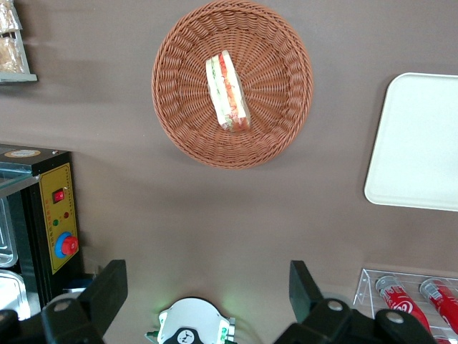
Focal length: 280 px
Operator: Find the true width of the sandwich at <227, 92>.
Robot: 2 in
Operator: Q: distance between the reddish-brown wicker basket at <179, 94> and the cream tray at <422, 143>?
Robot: 19 in
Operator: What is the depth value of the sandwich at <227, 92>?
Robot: 18 in
